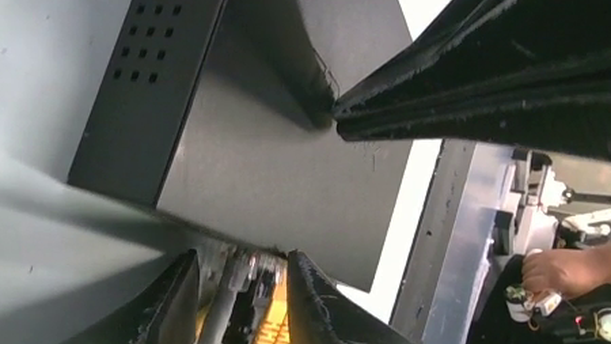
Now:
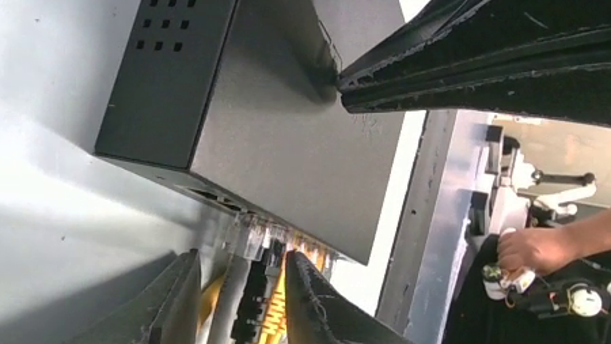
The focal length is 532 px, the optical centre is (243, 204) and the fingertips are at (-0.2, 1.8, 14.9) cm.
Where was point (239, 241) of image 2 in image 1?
[224, 270]
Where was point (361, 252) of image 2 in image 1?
[360, 283]
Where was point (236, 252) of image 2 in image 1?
[222, 282]
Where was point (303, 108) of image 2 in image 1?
[294, 136]
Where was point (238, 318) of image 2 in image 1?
out of view
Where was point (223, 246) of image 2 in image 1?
[209, 274]
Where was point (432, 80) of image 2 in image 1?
[423, 110]
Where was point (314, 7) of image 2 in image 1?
[303, 36]
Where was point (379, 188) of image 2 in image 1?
[382, 217]
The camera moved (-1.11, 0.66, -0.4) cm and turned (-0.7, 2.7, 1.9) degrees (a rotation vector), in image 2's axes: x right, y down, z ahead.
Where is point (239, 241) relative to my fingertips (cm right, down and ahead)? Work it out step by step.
Same point in image 1: (224, 270)
Lens distortion: small
Corrected for the turn = (224, 270) rotated by (0.7, -2.7, -1.9) degrees = (201, 265)
Shift in x = 201 - 239 = -38 px
Pixels from centre = 201 - 243 = -42 px
Depth = (focal length * move right - pixels from centre * move ahead) / shift = (532 * (-1.11) - (-42) * (-0.4)) / (-38) = (-590.52 - 16.8) / (-38) = -607.32 / (-38) = 16.0 cm
Right of the camera = (x - centre x) * depth / focal length = (239 - 243) * 16.0 / 532 = -0.1 cm
Down from the camera = (y - centre y) * depth / focal length = (241 - 204) * 16.0 / 532 = 1.1 cm
From the fingertips = (right, down, depth) - fingertips = (-0.1, 1.1, 16.0) - (-0.2, 1.8, 14.9) = (0.1, -0.7, 1.1) cm
Between the fingers? maybe
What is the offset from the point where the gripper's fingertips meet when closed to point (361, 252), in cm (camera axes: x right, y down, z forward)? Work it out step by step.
Same point in image 1: (360, 283)
Lens distortion: small
Corrected for the turn = (360, 283) rotated by (0.7, -2.7, -1.9) degrees = (336, 272)
Shift in x = 336 - 361 = -25 px
Pixels from centre = 336 - 243 = 93 px
Depth = (focal length * move right - pixels from centre * move ahead) / shift = (532 * (-1.11) - 93 * (-0.4)) / (-25) = (-590.52 - (-37.2)) / (-25) = -553.32 / (-25) = 22.1 cm
Right of the camera = (x - centre x) * depth / focal length = (361 - 243) * 22.1 / 532 = 4.9 cm
Down from the camera = (y - centre y) * depth / focal length = (252 - 204) * 22.1 / 532 = 2.0 cm
From the fingertips = (right, down, depth) - fingertips = (4.9, 2.0, 22.1) - (-0.2, 1.8, 14.9) = (5.1, 0.2, 7.2) cm
Between the fingers? no
